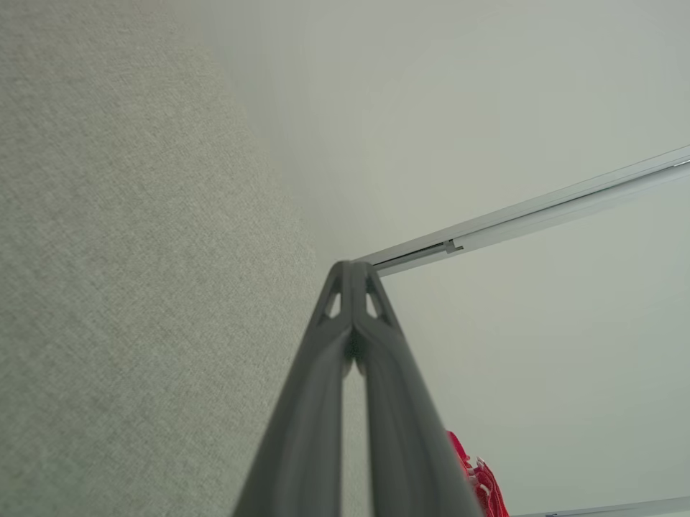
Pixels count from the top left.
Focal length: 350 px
Operator: how much further is the spot at pixel (x=145, y=218) than the spot at pixel (x=98, y=272) from the cam
Report lengths in cm. Number only.
Robot: 3.2
Operator: Please report the distance between the lens and the spot at pixel (x=259, y=210). Report lengths in cm. Number only.
Robot: 31.8
Operator: Which of the spot at pixel (x=576, y=30) or the spot at pixel (x=152, y=416) is the shorter distance from the camera?
Robot: spot at pixel (x=152, y=416)
Operator: Work out how far the spot at pixel (x=152, y=416) is from the spot at pixel (x=23, y=103). Report lengths in cm. Number only.
Robot: 16.1
Operator: please estimate depth for the spot at pixel (x=461, y=136)
Report lengths in cm. Number only.
Robot: 62.2
Operator: So how far away from us is the spot at pixel (x=23, y=103) in this picture, in cm? Number only.
Robot: 16.5
Operator: How far apart are the spot at pixel (x=98, y=272) and the spot at pixel (x=576, y=30) in real space, point to point, in cm? Number only.
Robot: 69.1
Operator: Can you estimate how far the spot at pixel (x=461, y=136) is from the spot at pixel (x=259, y=210), in cm? Number only.
Robot: 45.5
